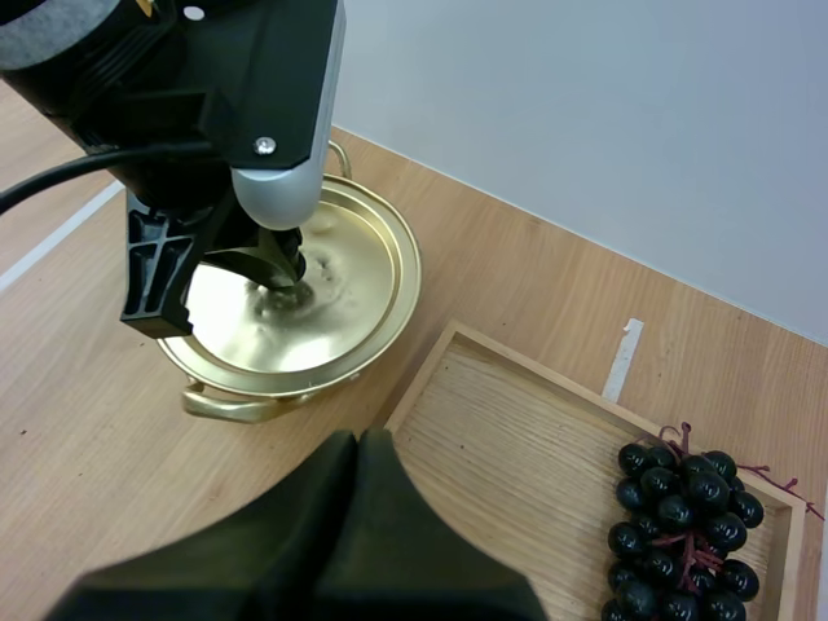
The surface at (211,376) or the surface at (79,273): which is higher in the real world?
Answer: It's the surface at (211,376).
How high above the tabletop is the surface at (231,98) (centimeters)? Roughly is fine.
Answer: It's 24 centimeters up.
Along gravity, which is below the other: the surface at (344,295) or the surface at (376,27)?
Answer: It's the surface at (344,295).
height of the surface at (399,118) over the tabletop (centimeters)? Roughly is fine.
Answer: It's 4 centimeters up.
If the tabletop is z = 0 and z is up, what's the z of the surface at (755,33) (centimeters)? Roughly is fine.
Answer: Its height is 20 centimeters.
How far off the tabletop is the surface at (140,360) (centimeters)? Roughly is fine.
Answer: Its height is 0 centimeters.
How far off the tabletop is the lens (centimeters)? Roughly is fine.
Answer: It's 34 centimeters up.
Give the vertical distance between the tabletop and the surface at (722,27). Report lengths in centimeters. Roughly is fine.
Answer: Its height is 20 centimeters.
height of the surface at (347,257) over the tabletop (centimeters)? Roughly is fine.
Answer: Its height is 7 centimeters.
